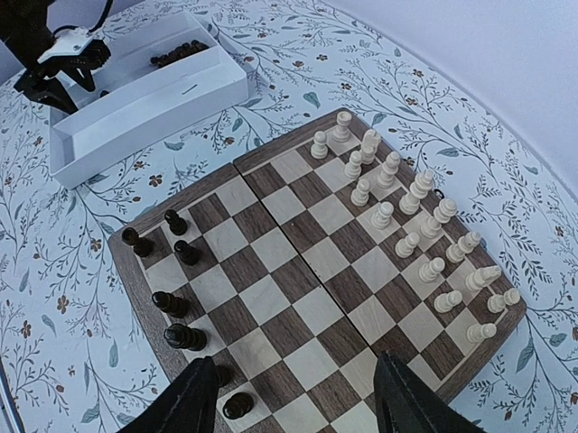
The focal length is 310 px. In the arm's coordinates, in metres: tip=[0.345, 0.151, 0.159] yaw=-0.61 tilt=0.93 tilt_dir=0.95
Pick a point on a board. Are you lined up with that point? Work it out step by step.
Board: at (300, 292)
Spot straight below the gripper: (292, 368)
Gap right in the image ≈ 0.007 m
Gap up in the image ≈ 0.058 m
Image right, in the arm's axes = (cos(yaw), sin(yaw)) = (cos(-0.61), sin(-0.61)) = (0.820, -0.573)
Image up, in the arm's axes = (-sin(yaw), cos(yaw)) = (0.573, 0.820)
Move = gap right × image right + gap up × image up = 0.007 × (0.820, -0.573) + 0.058 × (0.573, 0.820) = (0.039, 0.044) m
Goal = tip + move = (0.345, 0.151) + (0.039, 0.044) = (0.384, 0.195) m
Length of the move = √(0.039² + 0.044²) = 0.059 m
Lined up (within 0.02 m)? 0.059 ≥ 0.02, so no
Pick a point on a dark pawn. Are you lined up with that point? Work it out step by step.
Dark pawn: at (237, 406)
Spot straight below the gripper: (292, 368)
Gap right in the image ≈ -0.035 m
Gap up in the image ≈ -0.026 m
Image right, in the arm's axes = (cos(yaw), sin(yaw)) = (cos(-0.61), sin(-0.61)) = (0.820, -0.573)
Image up, in the arm's axes = (-sin(yaw), cos(yaw)) = (0.573, 0.820)
Move = gap right × image right + gap up × image up = -0.035 × (0.820, -0.573) + (-0.026) × (0.573, 0.820) = (-0.044, -0.001) m
Goal = tip + move = (0.345, 0.151) + (-0.044, -0.001) = (0.301, 0.150) m
Length of the move = √((-0.044)² + (-0.001)²) = 0.044 m
Lined up (within 0.02 m)? 0.044 ≥ 0.02, so no
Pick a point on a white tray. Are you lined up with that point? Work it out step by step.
White tray: at (151, 103)
Spot straight below the gripper: (292, 368)
Gap right in the image ≈ -0.186 m
Gap up in the image ≈ 0.313 m
Image right, in the arm's axes = (cos(yaw), sin(yaw)) = (cos(-0.61), sin(-0.61)) = (0.820, -0.573)
Image up, in the arm's axes = (-sin(yaw), cos(yaw)) = (0.573, 0.820)
Move = gap right × image right + gap up × image up = -0.186 × (0.820, -0.573) + 0.313 × (0.573, 0.820) = (0.027, 0.363) m
Goal = tip + move = (0.345, 0.151) + (0.027, 0.363) = (0.372, 0.514) m
Length of the move = √(0.027² + 0.363²) = 0.364 m
Lined up (within 0.02 m)? 0.364 ≥ 0.02, so no
